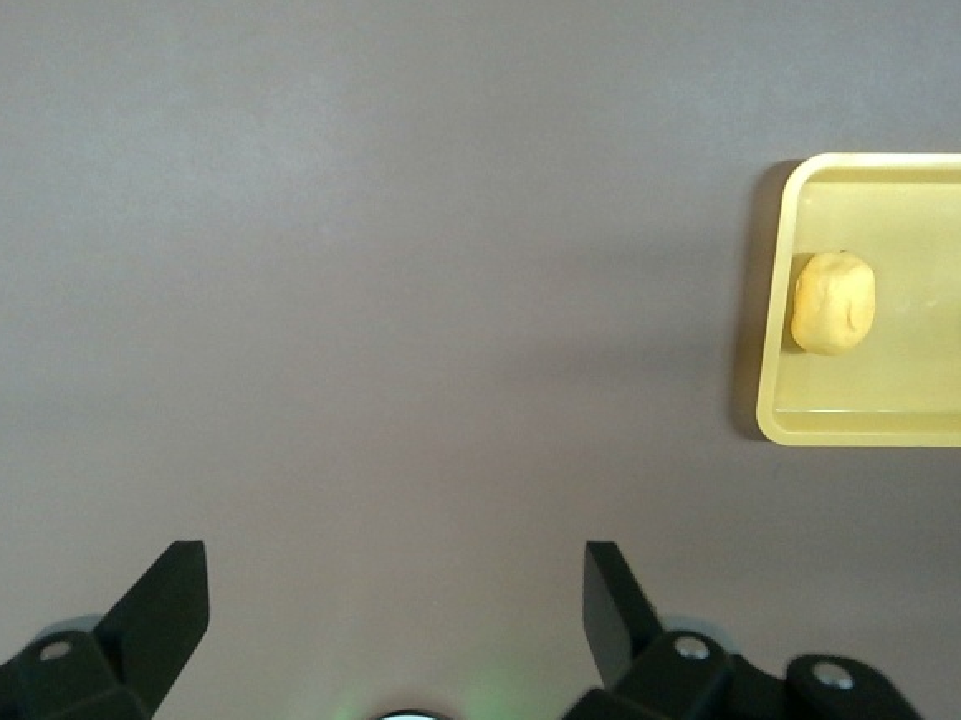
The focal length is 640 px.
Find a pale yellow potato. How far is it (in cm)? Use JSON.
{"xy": [834, 308], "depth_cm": 54.1}
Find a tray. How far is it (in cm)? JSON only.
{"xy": [889, 209], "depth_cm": 56.2}
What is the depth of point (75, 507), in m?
0.649
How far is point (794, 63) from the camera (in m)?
0.537
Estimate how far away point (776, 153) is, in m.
0.554
